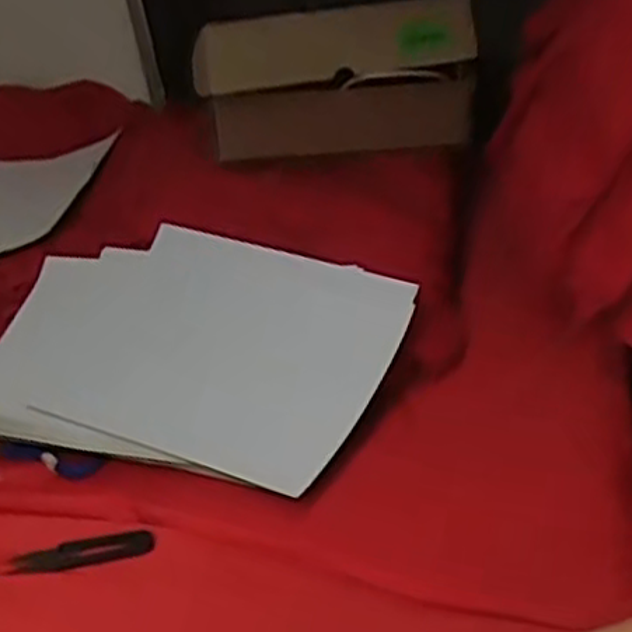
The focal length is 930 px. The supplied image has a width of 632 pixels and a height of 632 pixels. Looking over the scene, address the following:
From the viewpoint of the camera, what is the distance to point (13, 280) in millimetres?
883

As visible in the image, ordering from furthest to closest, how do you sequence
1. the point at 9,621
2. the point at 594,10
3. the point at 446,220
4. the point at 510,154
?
1. the point at 446,220
2. the point at 510,154
3. the point at 594,10
4. the point at 9,621

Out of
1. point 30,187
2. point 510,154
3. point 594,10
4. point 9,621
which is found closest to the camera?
point 9,621

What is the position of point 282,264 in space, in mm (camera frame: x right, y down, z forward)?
(-29, -44, 811)

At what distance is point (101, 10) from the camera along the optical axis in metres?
1.224

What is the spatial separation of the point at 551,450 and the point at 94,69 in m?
0.851

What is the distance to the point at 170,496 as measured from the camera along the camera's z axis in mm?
666

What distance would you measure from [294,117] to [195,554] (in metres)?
0.540

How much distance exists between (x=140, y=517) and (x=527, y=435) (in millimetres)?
297

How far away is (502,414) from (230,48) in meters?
0.495

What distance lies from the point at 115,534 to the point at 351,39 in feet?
1.800

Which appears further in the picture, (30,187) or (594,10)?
(30,187)

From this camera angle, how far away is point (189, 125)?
1073 millimetres

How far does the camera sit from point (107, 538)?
2.114ft

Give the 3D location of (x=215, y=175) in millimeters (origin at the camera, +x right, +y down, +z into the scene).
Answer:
(-98, -135, 917)

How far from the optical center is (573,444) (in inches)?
28.02

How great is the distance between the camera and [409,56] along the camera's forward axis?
950mm

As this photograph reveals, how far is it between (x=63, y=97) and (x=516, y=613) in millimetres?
985

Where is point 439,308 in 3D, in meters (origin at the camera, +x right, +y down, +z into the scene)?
(0.103, -0.005, 0.777)

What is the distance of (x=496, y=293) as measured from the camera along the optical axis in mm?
799

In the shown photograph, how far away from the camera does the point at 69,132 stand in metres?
1.322

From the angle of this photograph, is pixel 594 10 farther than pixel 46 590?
Yes

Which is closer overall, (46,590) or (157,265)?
(46,590)
